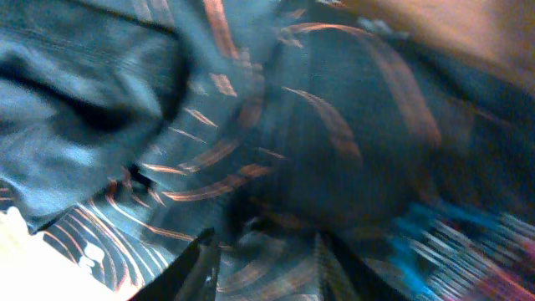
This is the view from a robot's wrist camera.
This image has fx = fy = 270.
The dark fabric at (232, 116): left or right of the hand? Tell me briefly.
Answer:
Hmm, left.
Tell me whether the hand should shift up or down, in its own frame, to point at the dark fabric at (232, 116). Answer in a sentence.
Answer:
Move up.
